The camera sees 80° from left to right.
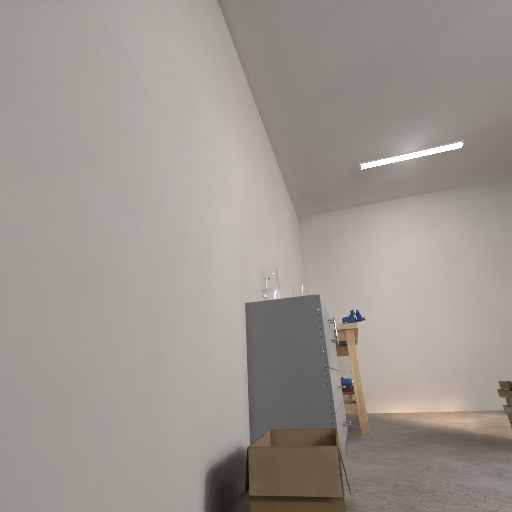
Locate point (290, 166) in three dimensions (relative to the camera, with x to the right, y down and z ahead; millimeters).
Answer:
(448, -1162, 3963)

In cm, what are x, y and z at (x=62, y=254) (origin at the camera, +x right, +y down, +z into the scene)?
(-39.8, -0.3, 62.7)

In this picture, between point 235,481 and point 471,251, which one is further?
point 471,251

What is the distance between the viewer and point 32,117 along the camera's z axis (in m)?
0.610

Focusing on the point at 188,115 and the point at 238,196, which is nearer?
the point at 188,115

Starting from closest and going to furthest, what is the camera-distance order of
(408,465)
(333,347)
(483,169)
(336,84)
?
1. (408,465)
2. (333,347)
3. (336,84)
4. (483,169)

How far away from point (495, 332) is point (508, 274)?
80.3 cm

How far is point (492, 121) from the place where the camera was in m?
3.415

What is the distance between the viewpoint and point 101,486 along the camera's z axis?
0.631 metres

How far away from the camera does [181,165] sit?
122.3 cm

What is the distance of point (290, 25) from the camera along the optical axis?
239.3cm

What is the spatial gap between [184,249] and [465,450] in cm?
202.8

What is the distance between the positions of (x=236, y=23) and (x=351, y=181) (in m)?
2.586

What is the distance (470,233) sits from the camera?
4.325m

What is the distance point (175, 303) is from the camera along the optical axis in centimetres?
101.8

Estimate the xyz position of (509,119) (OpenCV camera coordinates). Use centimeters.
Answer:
(282.3, -152.0, 340.0)

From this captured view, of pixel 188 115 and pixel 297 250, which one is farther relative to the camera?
pixel 297 250

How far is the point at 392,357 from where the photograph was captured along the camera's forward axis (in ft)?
13.321

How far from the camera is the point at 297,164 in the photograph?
12.905 feet

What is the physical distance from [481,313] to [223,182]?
3.991 meters

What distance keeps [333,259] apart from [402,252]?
3.259 ft

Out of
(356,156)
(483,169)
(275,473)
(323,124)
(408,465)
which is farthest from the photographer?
(483,169)

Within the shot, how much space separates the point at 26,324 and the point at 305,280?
14.505ft
